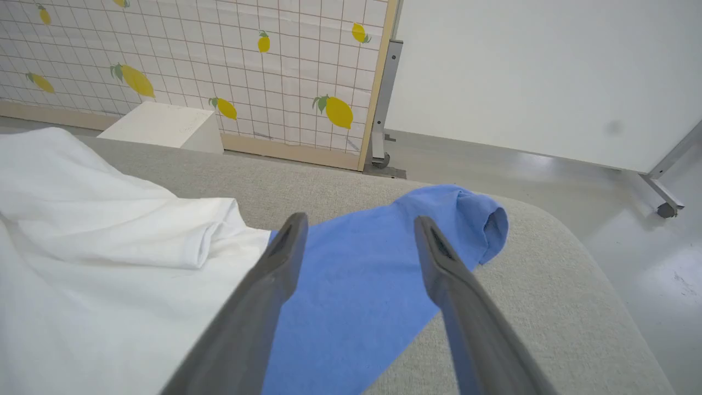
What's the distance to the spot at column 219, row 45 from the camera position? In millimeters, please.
667
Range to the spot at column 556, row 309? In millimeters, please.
253
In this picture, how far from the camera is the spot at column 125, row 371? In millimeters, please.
159
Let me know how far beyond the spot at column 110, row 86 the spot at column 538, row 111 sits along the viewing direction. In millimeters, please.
121
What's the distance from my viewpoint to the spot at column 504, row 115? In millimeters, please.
910
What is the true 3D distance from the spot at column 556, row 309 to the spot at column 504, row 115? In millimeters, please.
829
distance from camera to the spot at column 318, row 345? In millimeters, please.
186
